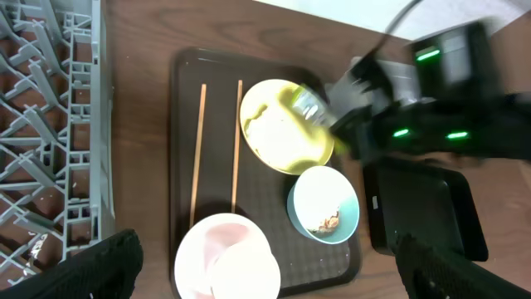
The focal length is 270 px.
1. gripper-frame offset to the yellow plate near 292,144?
right 1.7 in; down 5.1 in; forward 14.4 in
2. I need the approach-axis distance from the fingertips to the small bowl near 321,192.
approx. 12.5 in
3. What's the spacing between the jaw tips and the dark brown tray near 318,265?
approx. 14.4 in
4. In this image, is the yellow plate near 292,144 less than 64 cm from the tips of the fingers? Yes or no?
yes
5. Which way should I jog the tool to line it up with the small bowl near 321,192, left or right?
right
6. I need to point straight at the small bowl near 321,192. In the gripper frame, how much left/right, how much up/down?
right 3.7 in; down 7.8 in
